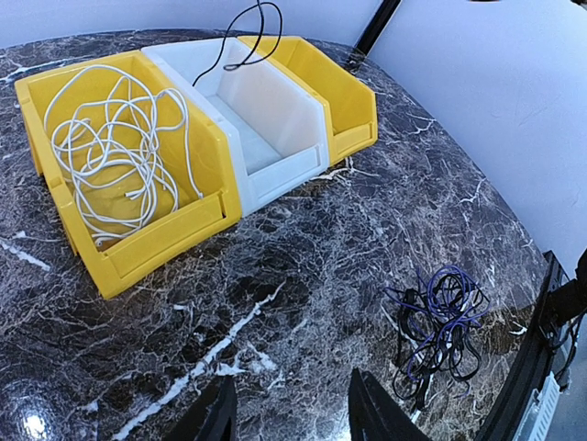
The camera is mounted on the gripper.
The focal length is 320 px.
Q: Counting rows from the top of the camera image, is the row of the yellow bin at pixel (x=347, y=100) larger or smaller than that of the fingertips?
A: The row number is smaller for the yellow bin at pixel (x=347, y=100).
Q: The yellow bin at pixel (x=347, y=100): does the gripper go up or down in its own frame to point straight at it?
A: Move up.
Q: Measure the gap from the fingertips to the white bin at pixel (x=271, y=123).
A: It measures 28.6 cm.
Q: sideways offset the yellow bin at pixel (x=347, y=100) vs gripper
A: Estimate: 7.6 cm to the right.
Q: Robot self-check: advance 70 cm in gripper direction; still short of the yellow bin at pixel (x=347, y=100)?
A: No
